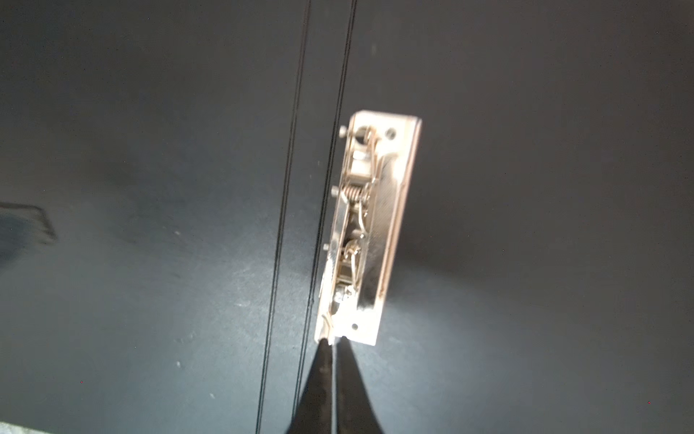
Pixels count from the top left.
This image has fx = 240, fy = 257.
In this picture, how far from the camera is point (519,325) (cm)? Reply in plain English. -> Close to 10.8 cm.
22 cm — is point (531,97) closer than that to the camera? -> Yes.
Is point (401,18) further away from the camera than point (253,287)? -> No.
Point (481,90) or point (130,77): which one is nearer the camera? Reply in plain English. -> Pretty sure it's point (481,90).
